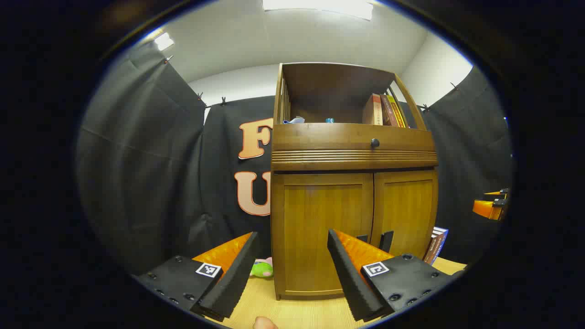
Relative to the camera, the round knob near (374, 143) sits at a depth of 35.3 centimetres.
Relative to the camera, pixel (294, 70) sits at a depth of 59.6 centimetres.
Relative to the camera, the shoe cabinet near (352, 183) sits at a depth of 37.0 centimetres.
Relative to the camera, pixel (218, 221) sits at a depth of 86.2 centimetres.
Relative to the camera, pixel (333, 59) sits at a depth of 160.2 centimetres.
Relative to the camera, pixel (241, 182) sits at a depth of 92.6 centimetres.
